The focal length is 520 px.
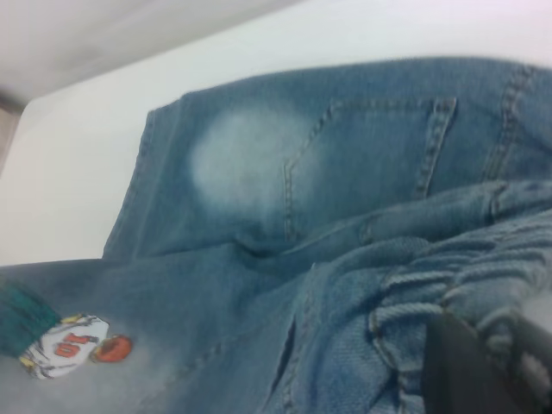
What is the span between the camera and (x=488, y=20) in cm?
39.8

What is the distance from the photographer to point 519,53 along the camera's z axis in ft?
1.219

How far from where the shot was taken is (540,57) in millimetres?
360

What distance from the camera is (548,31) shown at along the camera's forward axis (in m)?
0.364

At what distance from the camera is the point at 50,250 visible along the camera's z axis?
2.326ft
